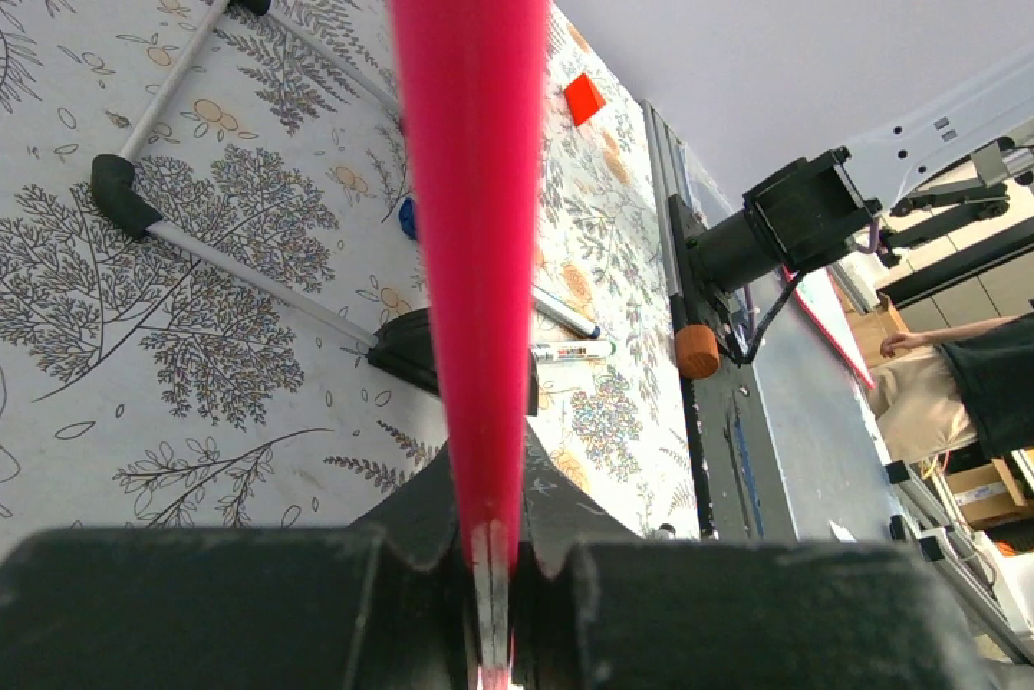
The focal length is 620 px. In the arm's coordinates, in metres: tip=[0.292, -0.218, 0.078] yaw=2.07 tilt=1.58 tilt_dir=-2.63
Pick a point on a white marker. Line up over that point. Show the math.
White marker: at (573, 351)
Where the gripper would land: (335, 522)
Gap right in the image ≈ 0.120 m
Gap up in the image ≈ 0.139 m
Image right, in the arm's axes = (cos(yaw), sin(yaw)) = (cos(2.07), sin(2.07)) = (-0.479, 0.878)
Image up, in the arm's axes = (-sin(yaw), cos(yaw)) = (-0.878, -0.479)
Move = gap right × image right + gap up × image up = 0.120 × (-0.479, 0.878) + 0.139 × (-0.878, -0.479) = (-0.180, 0.039) m
New position = tip + move = (0.292, -0.218) + (-0.180, 0.039) = (0.112, -0.179) m
Length of the move = √((-0.180)² + 0.039²) = 0.184 m
Lined up before moving (within 0.02 m)? 0.184 ≥ 0.02, so no
